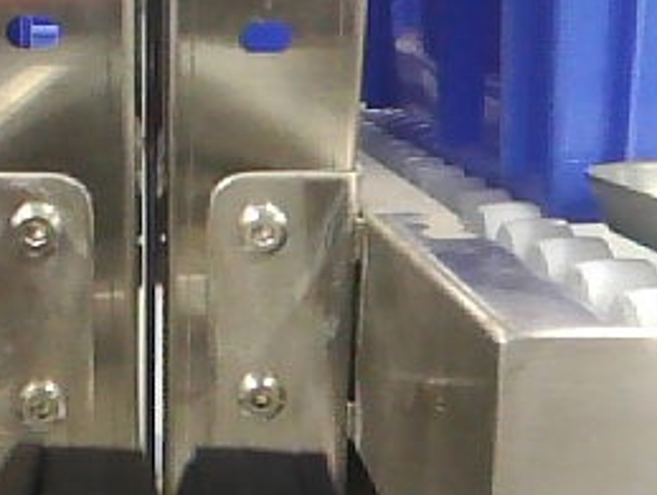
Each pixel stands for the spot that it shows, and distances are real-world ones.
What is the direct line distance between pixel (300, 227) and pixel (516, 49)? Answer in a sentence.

The vector from pixel (300, 227) to pixel (516, 49) has a length of 21.2 centimeters.

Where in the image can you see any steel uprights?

(148, 41)

